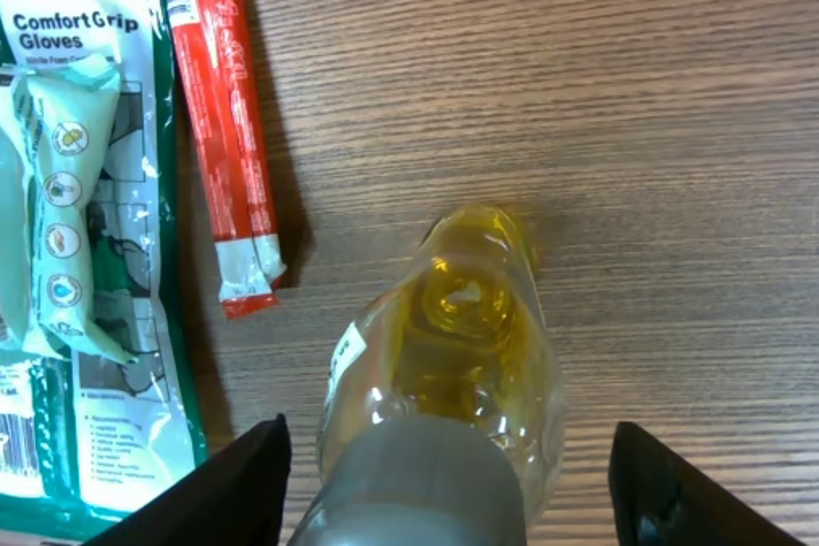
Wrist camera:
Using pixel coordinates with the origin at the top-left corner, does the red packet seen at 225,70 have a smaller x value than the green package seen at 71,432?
no

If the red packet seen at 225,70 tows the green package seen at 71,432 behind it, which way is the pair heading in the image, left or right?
right

